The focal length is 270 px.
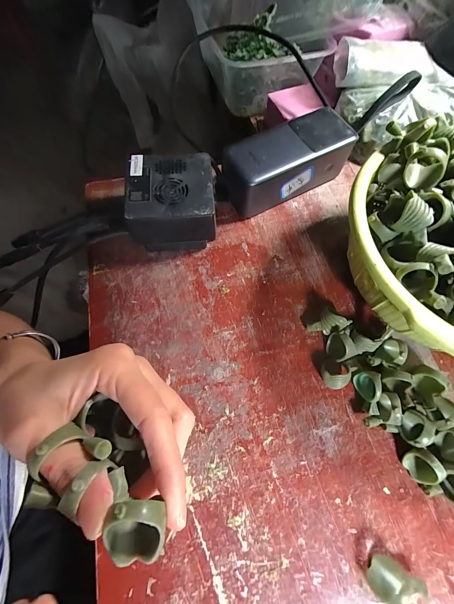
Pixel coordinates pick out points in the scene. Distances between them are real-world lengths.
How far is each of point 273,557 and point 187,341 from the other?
0.162 metres

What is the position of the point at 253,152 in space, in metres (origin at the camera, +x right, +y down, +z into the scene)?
(0.024, -0.136, 0.245)

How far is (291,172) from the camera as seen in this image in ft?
0.831

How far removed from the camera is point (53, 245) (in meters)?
0.267

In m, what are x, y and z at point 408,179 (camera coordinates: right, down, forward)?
(0.125, -0.085, 0.185)

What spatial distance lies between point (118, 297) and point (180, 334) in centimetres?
6.8

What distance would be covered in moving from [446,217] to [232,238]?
6.71 inches

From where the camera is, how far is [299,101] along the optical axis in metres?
0.343

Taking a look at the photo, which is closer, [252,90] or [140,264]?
[140,264]

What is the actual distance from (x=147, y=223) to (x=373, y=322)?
21.7 centimetres

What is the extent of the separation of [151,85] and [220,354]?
3.123 feet

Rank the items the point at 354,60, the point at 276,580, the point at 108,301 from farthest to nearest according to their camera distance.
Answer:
the point at 354,60, the point at 108,301, the point at 276,580

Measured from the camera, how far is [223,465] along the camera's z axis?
0.201 m

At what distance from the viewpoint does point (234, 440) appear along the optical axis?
0.207 m

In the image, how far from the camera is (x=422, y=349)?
23.5 centimetres

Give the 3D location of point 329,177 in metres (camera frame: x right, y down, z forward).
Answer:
(0.114, -0.137, 0.298)

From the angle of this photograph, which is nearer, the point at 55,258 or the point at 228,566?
the point at 228,566

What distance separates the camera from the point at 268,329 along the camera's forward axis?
241mm

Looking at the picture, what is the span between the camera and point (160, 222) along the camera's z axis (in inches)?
8.92

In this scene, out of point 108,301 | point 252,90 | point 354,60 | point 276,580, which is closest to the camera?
point 276,580

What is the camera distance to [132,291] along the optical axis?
251mm

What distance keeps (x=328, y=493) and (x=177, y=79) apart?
0.782 meters
